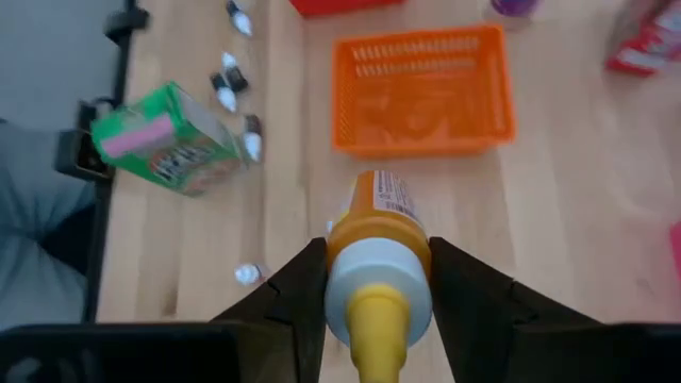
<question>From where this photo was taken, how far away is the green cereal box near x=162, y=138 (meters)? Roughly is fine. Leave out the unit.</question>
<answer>0.26</answer>
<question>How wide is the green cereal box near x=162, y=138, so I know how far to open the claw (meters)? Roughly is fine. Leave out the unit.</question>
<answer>0.09</answer>
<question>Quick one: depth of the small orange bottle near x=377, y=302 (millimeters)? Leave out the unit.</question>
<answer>78</answer>
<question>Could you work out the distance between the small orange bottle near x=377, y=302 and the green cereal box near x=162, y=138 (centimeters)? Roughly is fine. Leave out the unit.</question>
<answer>25</answer>
